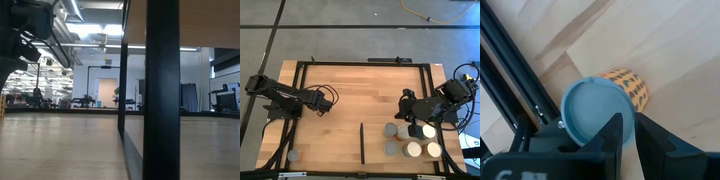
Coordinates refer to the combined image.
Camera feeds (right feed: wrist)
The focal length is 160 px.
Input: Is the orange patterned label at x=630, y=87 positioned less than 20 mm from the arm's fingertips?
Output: nope
